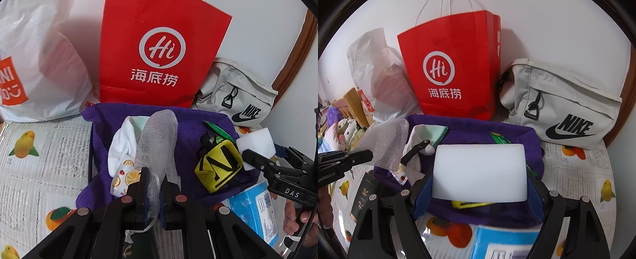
Of the two, the blue box located at (252, 208) and the purple cloth located at (186, 123), which is closest to the camera?
the blue box
How much greater is the camera distance to the green packet located at (217, 130) than to the white sock located at (122, 144)?
7.7 cm
So how far away from us is the fruit-print pouch located at (125, 178) in this picture?
18.7 cm
